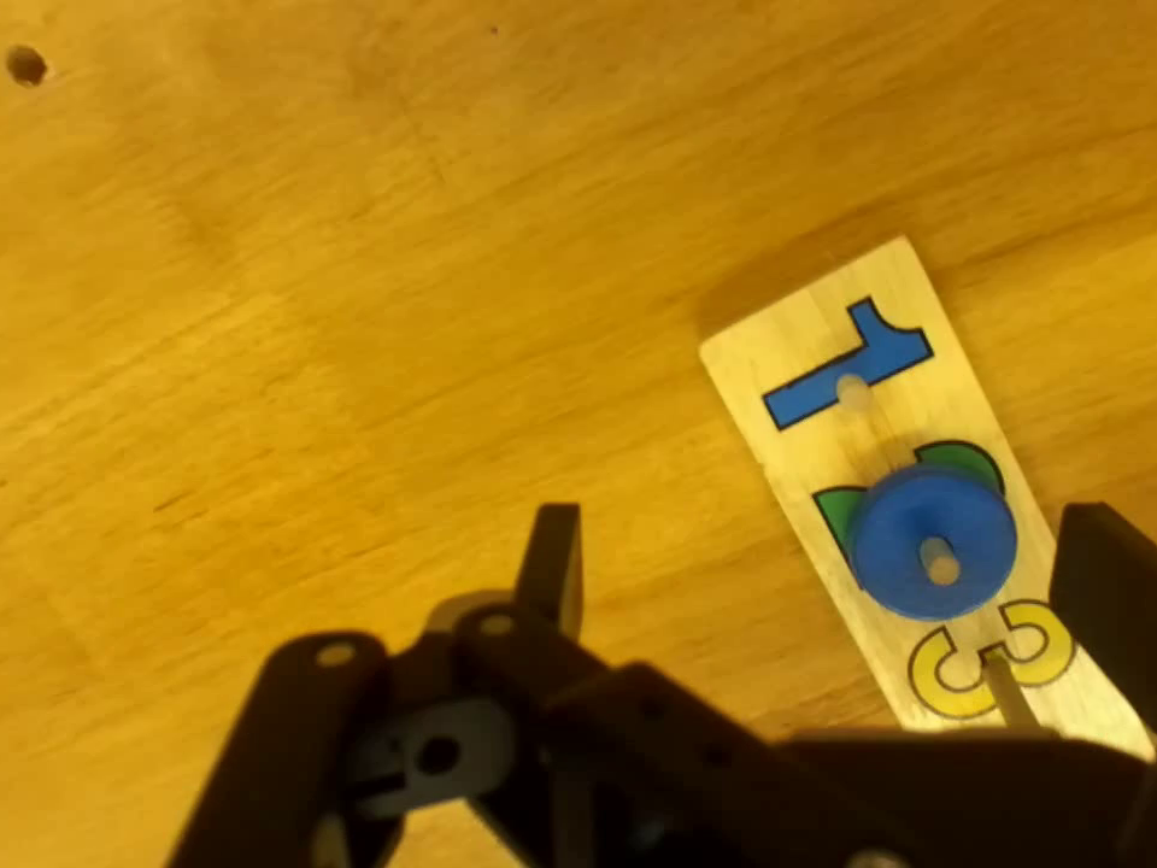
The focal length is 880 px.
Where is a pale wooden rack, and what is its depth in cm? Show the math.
Location: (783, 351)
Edges: (829, 594), (1030, 490)
Apparent size = sqrt((1030 - 829)^2 + (594 - 490)^2) = 226 px
True size: about 5.7 cm
Distance = focal length * true size / apparent size = 880 * 5.7 / 226 = 22.2 cm
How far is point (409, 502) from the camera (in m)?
0.240
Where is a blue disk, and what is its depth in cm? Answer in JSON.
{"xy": [904, 553], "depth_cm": 21.4}
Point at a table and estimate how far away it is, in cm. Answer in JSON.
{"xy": [254, 241], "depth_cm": 22.3}
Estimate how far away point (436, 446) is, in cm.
23.5
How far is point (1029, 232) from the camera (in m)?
0.207
